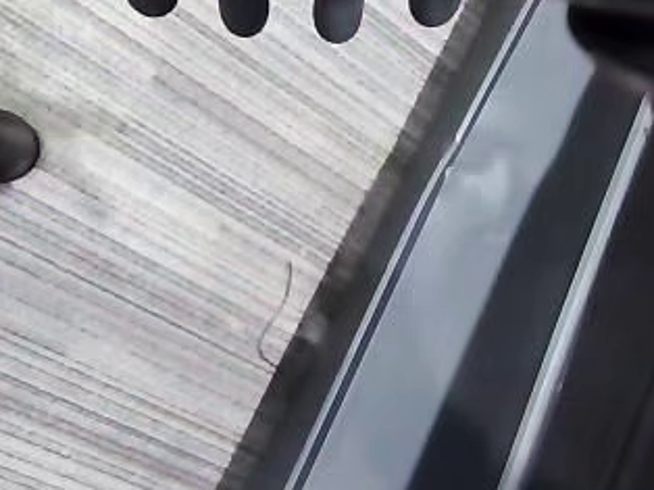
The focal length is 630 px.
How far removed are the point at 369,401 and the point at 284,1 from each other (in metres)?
0.379

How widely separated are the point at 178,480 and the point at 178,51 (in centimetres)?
39.3

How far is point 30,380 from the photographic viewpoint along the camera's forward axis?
54.7 cm

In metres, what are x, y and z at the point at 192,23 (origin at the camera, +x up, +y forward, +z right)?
(0.205, 0.567, -0.124)

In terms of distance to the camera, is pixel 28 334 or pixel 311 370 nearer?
pixel 28 334

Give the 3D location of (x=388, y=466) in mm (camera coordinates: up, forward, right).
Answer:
(-181, 553, 51)

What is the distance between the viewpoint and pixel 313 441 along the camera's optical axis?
0.523 meters

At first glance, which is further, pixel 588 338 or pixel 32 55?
pixel 588 338

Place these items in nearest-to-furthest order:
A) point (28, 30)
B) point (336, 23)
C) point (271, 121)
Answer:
point (336, 23)
point (28, 30)
point (271, 121)

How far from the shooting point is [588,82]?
1.958ft

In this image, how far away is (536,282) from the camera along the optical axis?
1.958 feet

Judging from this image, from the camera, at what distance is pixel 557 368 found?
615 millimetres

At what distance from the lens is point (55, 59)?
52.6cm

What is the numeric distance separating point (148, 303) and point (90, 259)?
65 millimetres

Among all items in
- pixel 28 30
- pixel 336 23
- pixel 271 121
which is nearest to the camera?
pixel 336 23

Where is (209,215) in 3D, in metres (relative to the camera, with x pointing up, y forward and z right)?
(0.029, 0.590, -0.110)

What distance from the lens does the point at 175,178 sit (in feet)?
1.886

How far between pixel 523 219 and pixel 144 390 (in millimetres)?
376

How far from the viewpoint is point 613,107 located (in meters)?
0.611

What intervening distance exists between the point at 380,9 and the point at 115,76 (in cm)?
27.7

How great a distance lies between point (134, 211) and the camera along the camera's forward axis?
564 mm

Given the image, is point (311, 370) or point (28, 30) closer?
point (28, 30)
